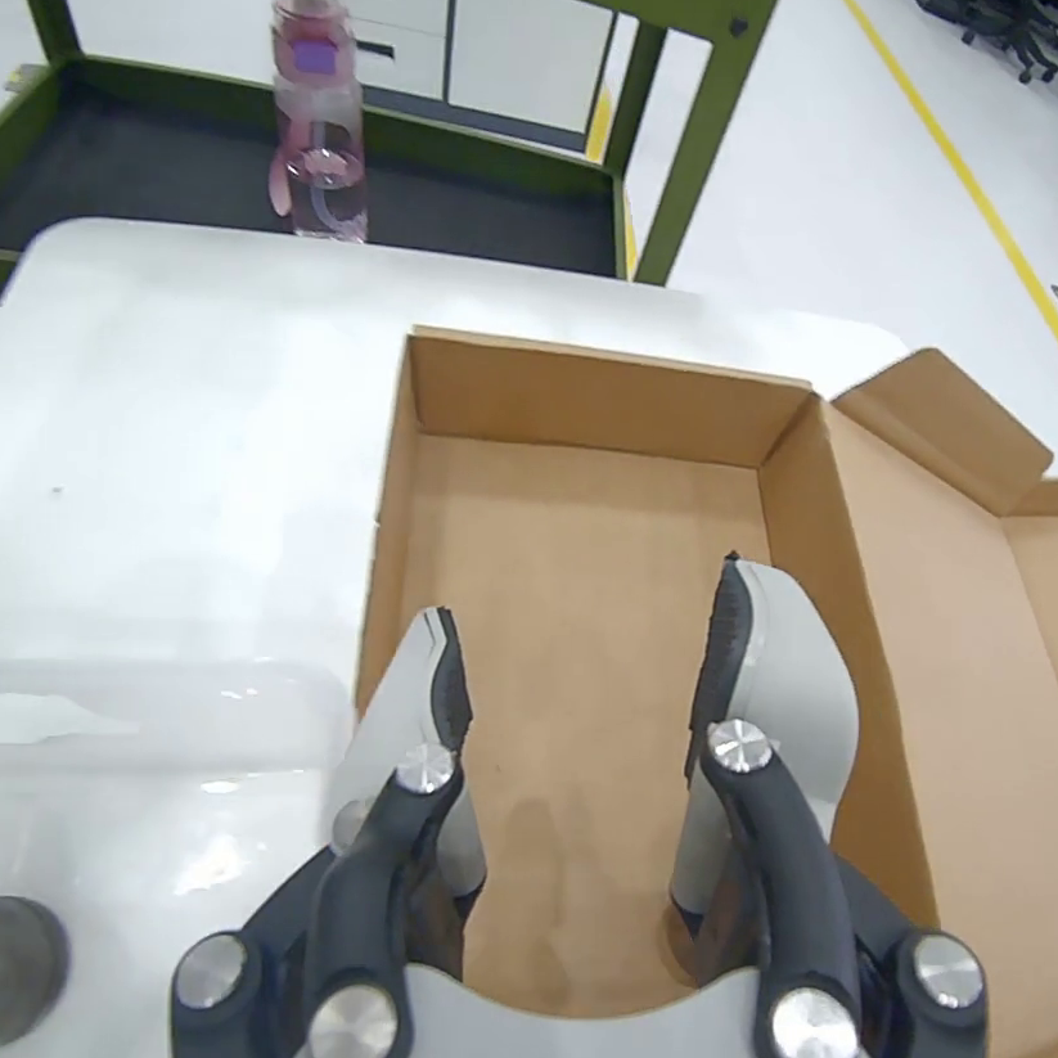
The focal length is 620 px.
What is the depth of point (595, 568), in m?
0.331
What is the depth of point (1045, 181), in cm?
225.1
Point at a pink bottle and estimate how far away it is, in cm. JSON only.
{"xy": [315, 181], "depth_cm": 59.5}
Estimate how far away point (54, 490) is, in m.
0.293
